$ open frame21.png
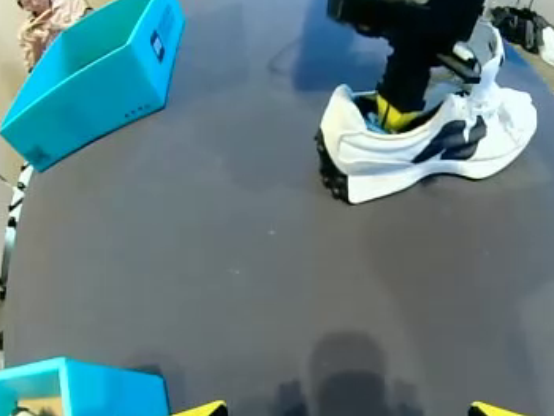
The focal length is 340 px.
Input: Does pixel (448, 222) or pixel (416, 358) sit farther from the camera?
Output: Pixel (448, 222) is the more distant one.
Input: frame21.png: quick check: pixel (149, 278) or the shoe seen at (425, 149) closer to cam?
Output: The shoe seen at (425, 149) is closer to the camera.
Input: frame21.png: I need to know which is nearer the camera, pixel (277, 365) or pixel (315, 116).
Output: Pixel (277, 365).
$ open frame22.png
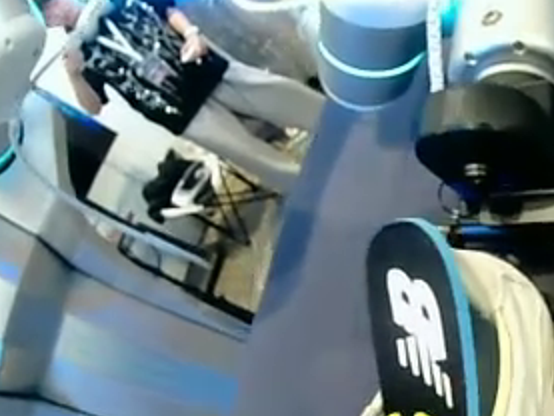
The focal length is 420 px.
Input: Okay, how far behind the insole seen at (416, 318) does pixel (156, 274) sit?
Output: The gap is 67.5 cm.
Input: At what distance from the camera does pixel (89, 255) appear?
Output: It's about 69.9 cm away.
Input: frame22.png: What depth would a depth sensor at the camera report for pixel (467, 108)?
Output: Roughly 17.9 cm from the viewpoint.
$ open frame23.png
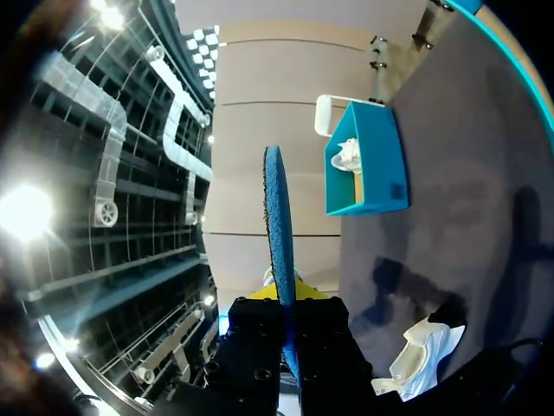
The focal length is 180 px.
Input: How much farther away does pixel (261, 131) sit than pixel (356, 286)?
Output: 106.3 cm, approximately.
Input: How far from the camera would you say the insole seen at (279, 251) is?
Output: Depth: 8.0 cm.
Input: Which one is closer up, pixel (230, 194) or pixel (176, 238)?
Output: Pixel (230, 194) is nearer.
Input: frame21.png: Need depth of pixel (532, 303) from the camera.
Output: 25.9 cm.
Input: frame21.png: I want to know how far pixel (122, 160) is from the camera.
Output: 48.4 cm, roughly.
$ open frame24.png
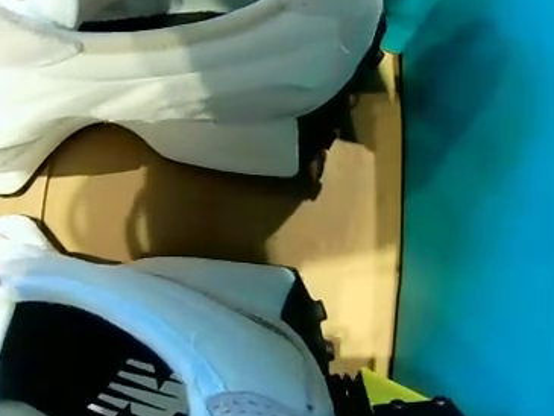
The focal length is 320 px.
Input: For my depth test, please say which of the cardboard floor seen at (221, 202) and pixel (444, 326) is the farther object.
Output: The farther one is the cardboard floor seen at (221, 202).
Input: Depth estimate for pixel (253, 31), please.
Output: Maybe 7.9 cm.
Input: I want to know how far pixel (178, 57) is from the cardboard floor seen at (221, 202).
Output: It comes to 8.9 cm.
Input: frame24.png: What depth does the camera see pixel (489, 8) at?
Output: About 9.3 cm from the camera.
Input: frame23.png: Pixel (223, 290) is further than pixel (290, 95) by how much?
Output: The gap is 32.9 cm.
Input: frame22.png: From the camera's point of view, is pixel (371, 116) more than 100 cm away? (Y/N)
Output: N
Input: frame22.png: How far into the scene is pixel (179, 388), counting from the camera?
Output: It's roughly 70.3 cm from the lens.
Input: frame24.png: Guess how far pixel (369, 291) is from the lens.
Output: Somewhere near 16.0 cm.
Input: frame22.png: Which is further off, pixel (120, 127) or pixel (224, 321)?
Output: Farther: pixel (120, 127)
